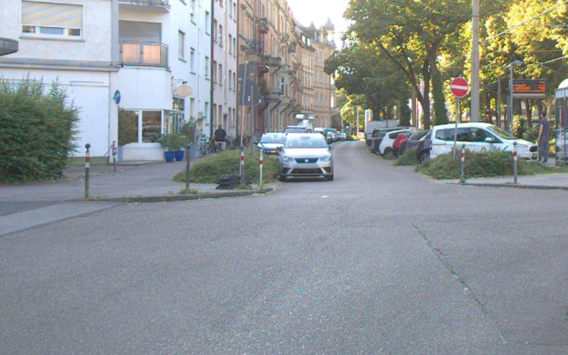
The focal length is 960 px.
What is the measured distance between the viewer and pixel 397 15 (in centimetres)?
5331

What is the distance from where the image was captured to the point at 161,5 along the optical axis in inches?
1871

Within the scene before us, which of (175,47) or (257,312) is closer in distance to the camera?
(257,312)

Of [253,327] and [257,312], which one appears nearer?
[253,327]

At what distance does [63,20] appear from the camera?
136ft

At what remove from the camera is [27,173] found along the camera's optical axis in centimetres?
2631

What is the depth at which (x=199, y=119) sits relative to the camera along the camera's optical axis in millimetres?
59781

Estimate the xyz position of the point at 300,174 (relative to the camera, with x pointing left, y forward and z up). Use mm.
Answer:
(-523, 30173, 88)

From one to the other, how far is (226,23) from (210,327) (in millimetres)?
67183

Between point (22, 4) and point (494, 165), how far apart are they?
21.7 meters

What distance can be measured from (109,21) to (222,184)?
2067 centimetres

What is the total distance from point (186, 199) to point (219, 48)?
48.9 meters

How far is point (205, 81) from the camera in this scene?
60781 mm

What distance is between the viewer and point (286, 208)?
57.8 ft

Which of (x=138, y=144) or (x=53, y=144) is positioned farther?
(x=138, y=144)

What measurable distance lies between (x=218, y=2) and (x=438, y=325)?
61.3 m

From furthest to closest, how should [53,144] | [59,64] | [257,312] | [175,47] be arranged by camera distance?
[175,47] > [59,64] > [53,144] > [257,312]

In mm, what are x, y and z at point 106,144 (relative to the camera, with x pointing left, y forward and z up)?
(7653, 42347, 1376)

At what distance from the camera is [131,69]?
45260 millimetres

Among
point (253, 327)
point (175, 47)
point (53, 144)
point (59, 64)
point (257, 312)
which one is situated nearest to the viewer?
point (253, 327)

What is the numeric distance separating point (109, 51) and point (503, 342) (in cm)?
3707

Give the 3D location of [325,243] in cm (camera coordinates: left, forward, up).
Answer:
(-52, 1201, -78)

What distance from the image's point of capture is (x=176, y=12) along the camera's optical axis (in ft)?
162
